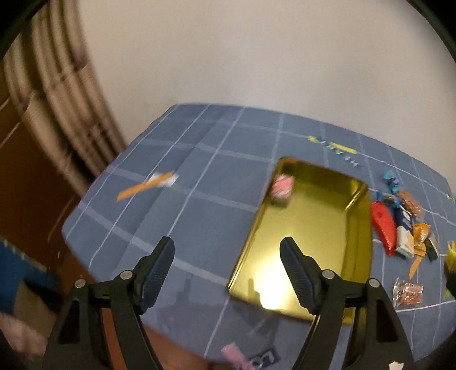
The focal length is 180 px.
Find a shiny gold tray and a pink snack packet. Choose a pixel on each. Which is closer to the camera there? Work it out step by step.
Shiny gold tray: at (328, 228), depth ≈ 24.8 cm
Pink snack packet: at (282, 185), depth ≈ 27.7 cm
Depths: 24.8 < 27.7
Answer: shiny gold tray
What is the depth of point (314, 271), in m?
0.075
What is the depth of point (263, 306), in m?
0.190
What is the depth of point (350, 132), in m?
0.415
